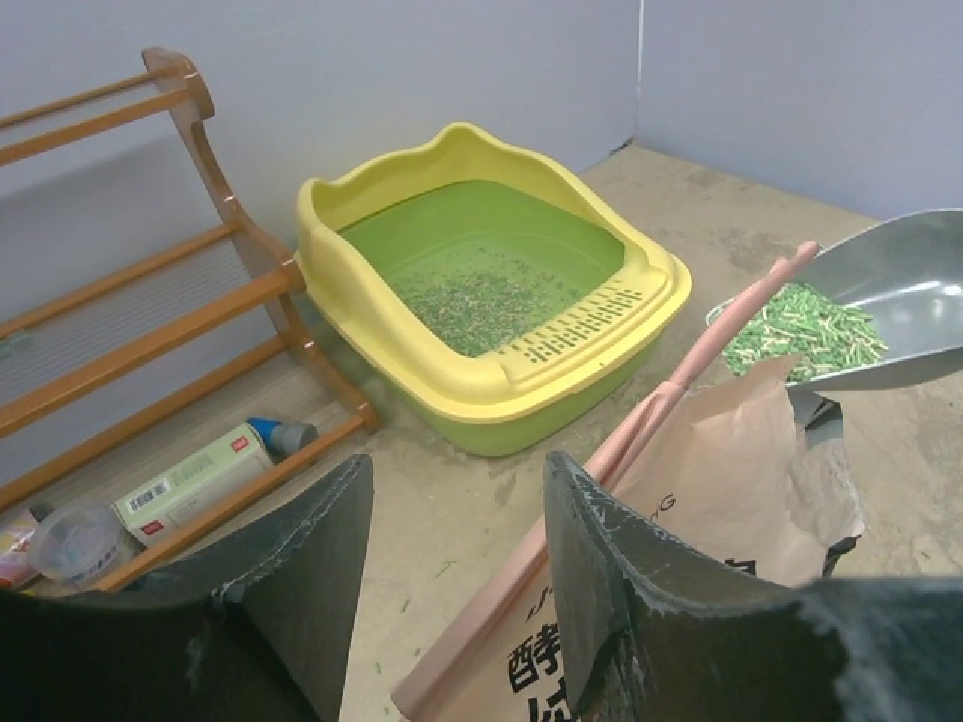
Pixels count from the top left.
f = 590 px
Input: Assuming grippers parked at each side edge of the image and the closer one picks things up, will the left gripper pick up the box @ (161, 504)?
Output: yes
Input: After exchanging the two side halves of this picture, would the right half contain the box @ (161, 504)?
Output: yes
